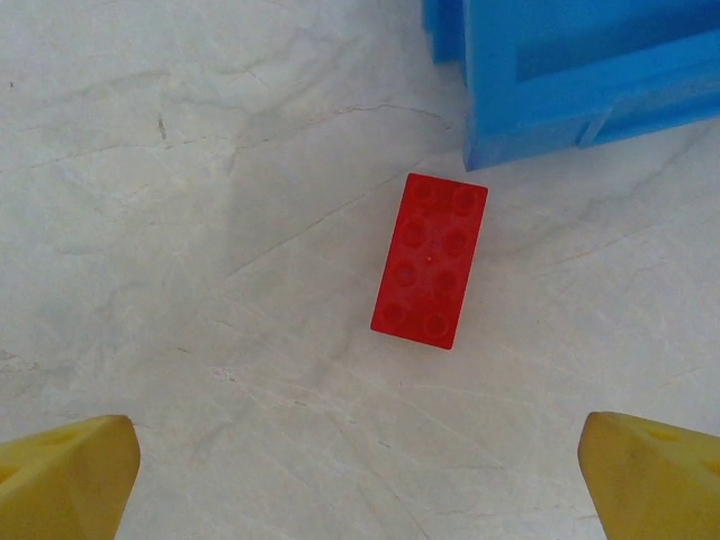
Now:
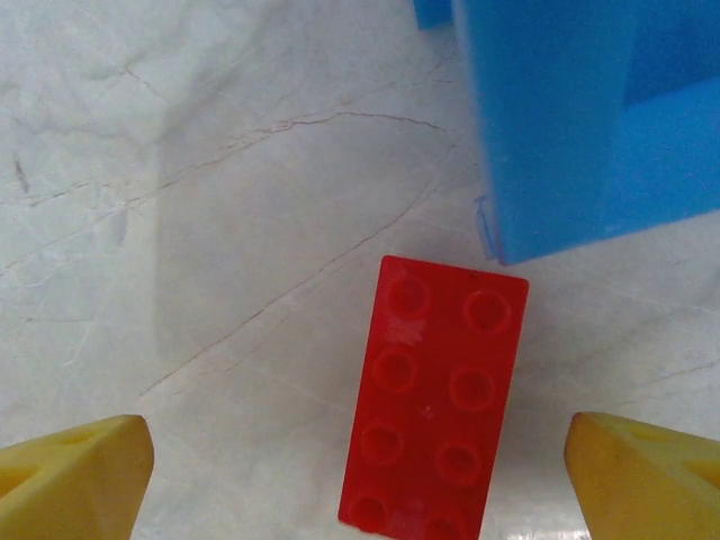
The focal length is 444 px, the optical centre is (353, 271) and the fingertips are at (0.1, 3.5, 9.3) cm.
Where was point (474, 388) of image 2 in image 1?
[457, 239]
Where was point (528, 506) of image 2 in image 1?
[484, 341]
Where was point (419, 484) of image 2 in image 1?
[423, 298]
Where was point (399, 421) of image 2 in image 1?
[413, 261]
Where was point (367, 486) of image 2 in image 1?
[392, 300]
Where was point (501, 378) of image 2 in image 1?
[472, 233]
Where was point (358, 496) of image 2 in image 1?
[387, 305]
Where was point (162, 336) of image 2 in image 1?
[250, 235]
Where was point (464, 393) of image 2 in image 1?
[452, 242]
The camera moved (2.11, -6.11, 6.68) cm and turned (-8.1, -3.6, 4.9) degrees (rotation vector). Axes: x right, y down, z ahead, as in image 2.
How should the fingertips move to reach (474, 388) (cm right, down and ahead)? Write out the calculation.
In image 1: (457, 239)
Lens distortion: small
Without the rotation = (457, 239) rotated by (8.1, 3.6, -4.9) degrees = (484, 163)
Shift in y = 163 - 388 = -225 px
Pixels from centre = 163 - 271 = -108 px
Depth = (focal length * move down - pixels from centre * move ahead) / shift = (444 * (-6.11) - (-108) * 6.68) / (-225) = (-2712.84 - (-721.44)) / (-225) = -1991.4 / (-225) = 8.9 cm
Right of the camera = (x - centre x) * depth / focal length = (474 - 353) * 8.9 / 444 = 2.4 cm
Down from the camera = (y - centre y) * depth / focal length = (388 - 271) * 8.9 / 444 = 2.3 cm
Offset = (right, down, depth) - fingertips = (2.4, 2.3, 8.9) - (0.1, 3.5, 9.3) = (2.3, -1.2, -0.4) cm
Between the fingers? maybe
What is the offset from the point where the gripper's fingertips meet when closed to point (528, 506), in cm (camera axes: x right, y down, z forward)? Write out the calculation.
In image 1: (484, 341)
Lens distortion: small
Without the rotation = (484, 341) rotated by (8.1, 3.6, -4.9) degrees = (516, 266)
Shift in y = 266 - 506 = -240 px
Pixels from centre = 266 - 271 = -5 px
Depth = (focal length * move down - pixels from centre * move ahead) / shift = (444 * (-6.11) - (-5) * 6.68) / (-240) = (-2712.84 - (-33.4)) / (-240) = -2679.44 / (-240) = 11.2 cm
Right of the camera = (x - centre x) * depth / focal length = (528 - 353) * 11.2 / 444 = 4.4 cm
Down from the camera = (y - centre y) * depth / focal length = (506 - 271) * 11.2 / 444 = 5.9 cm
Offset = (right, down, depth) - fingertips = (4.4, 5.9, 11.2) - (0.1, 3.5, 9.3) = (4.3, 2.4, 1.9) cm
Between the fingers? no
